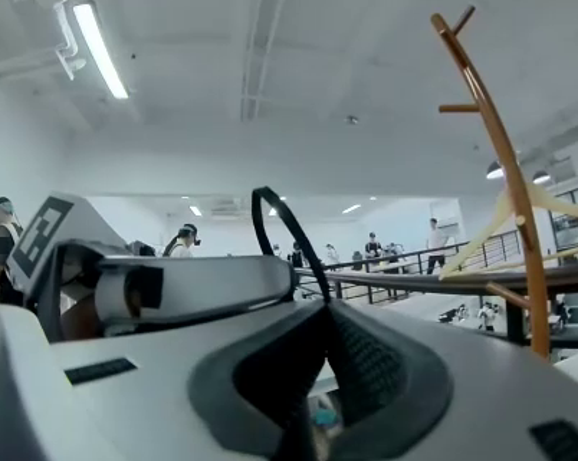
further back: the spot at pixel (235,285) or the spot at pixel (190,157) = The spot at pixel (190,157)
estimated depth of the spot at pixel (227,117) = 10.3 feet
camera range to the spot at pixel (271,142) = 10.7 feet
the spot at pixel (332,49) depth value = 6.6 feet
